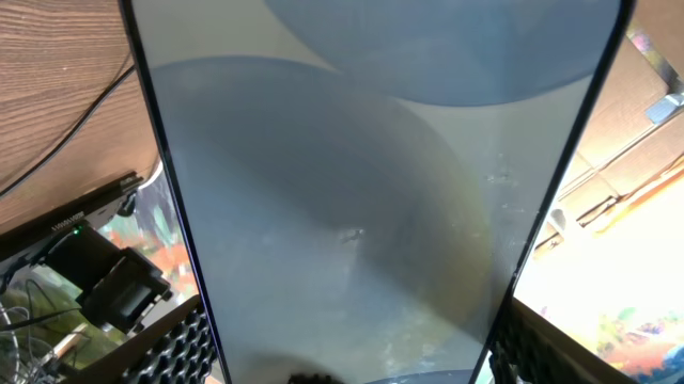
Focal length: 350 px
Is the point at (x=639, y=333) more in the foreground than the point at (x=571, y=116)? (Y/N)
N
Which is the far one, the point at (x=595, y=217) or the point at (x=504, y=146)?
The point at (x=595, y=217)
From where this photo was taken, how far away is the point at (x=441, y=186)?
7 cm
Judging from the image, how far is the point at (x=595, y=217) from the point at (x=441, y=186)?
104 cm
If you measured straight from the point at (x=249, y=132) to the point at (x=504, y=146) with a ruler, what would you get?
5 cm
